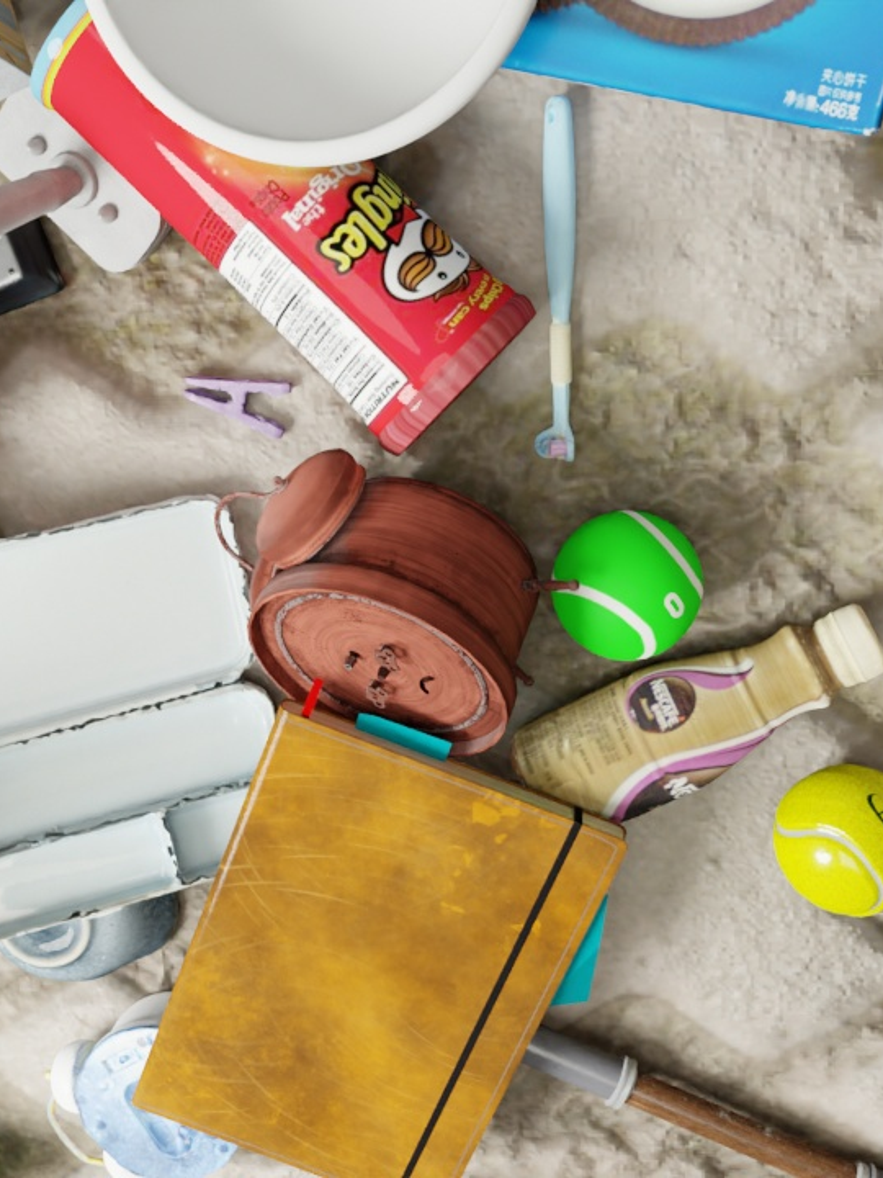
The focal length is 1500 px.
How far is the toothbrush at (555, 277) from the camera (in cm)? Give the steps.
Opposite edges: (558, 94), (553, 459)
Actual size parallel to the image plane ~ 15.8 cm
Size in the image = sqrt((558 - 553)**2 + (459 - 94)**2) = 365 px
Depth = focal length * actual size / size in the image = 1500 * 15.8 / 365 = 64.9 cm
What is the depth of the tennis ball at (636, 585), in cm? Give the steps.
Opposite edges: (551, 590), (703, 590)
Actual size parallel to the image plane ~ 6.6 cm
Size in the image = 703 - 551 = 152 px
Depth = focal length * actual size / size in the image = 1500 * 6.6 / 152 = 65.1 cm
